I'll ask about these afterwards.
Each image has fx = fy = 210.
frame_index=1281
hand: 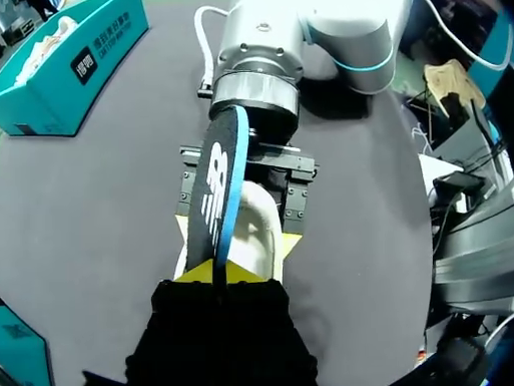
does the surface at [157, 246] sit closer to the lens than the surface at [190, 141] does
Yep
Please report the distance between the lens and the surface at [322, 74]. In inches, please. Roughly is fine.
Around 14 inches
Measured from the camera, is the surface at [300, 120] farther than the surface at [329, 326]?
Yep
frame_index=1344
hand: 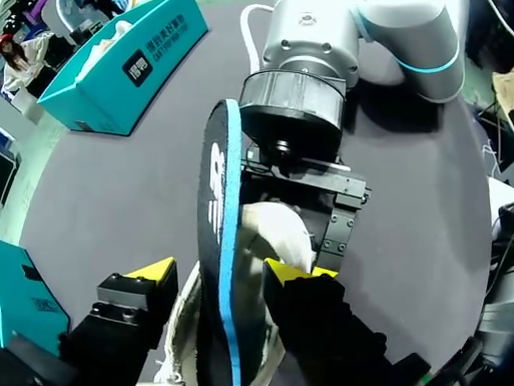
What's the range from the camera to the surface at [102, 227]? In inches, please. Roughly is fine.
Around 10 inches
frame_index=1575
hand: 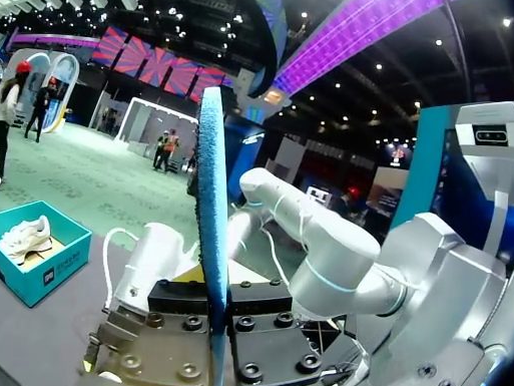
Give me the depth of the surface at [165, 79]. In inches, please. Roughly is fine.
Around 239 inches
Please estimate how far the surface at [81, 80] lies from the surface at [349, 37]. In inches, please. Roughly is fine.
Around 334 inches
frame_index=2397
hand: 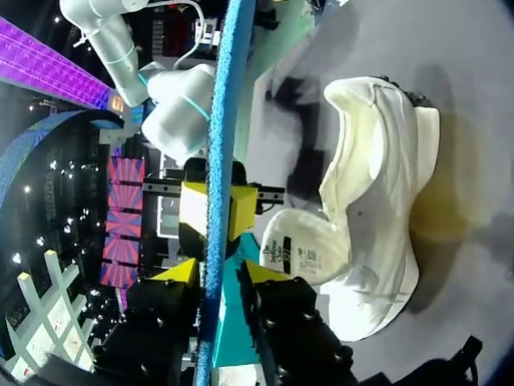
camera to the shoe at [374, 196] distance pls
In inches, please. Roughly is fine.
Around 6 inches
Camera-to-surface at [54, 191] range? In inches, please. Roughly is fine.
Around 142 inches
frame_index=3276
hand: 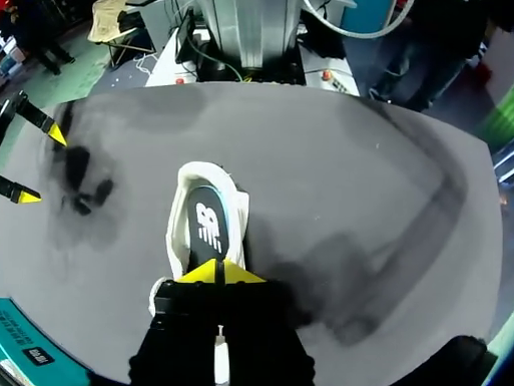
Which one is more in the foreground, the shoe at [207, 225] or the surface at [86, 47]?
The shoe at [207, 225]
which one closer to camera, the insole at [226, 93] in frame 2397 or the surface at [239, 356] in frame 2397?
The insole at [226, 93] in frame 2397
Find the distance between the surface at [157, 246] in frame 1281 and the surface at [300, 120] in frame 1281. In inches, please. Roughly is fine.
Around 10 inches
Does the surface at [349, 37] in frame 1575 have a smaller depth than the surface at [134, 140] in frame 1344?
Nope
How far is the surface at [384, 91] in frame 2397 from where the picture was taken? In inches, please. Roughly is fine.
Around 6 inches
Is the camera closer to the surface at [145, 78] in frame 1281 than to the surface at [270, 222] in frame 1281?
Nope
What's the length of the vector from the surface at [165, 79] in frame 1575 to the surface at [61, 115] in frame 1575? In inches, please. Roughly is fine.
Around 148 inches
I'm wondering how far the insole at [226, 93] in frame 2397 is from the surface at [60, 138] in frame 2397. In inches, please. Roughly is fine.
Around 238 inches
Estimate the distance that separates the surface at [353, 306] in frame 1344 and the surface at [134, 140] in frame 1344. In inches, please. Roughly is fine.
Around 16 inches
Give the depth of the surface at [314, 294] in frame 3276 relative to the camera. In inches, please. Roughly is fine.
Around 11 inches
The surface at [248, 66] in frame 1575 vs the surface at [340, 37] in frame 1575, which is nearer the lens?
The surface at [340, 37] in frame 1575
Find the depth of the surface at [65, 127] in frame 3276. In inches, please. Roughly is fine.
Around 14 inches
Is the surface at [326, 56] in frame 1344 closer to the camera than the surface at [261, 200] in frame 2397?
Yep
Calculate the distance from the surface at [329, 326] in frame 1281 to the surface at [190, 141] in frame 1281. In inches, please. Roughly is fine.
Around 12 inches
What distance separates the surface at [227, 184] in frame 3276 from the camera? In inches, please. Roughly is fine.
Around 9 inches
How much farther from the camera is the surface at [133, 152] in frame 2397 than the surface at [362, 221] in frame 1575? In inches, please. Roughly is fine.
34 inches
